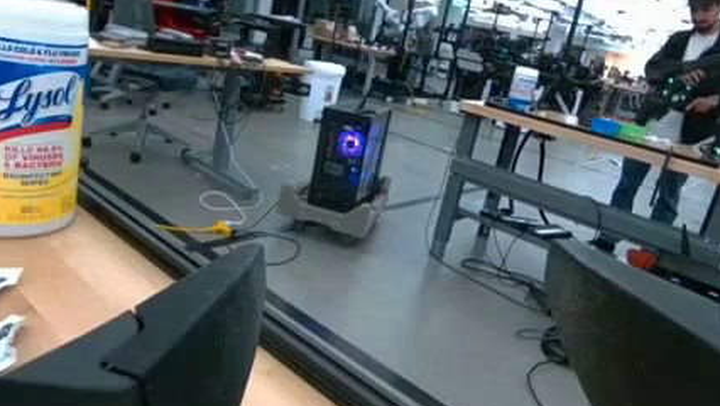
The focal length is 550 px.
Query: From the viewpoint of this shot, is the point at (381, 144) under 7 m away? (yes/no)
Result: Yes.
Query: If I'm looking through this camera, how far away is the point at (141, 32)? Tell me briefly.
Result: Looks like 3.11 m.
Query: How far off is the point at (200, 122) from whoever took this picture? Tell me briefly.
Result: The point at (200, 122) sits about 4.53 m away.
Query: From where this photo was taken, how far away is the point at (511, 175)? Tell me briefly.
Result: Roughly 2.62 m from the viewpoint.
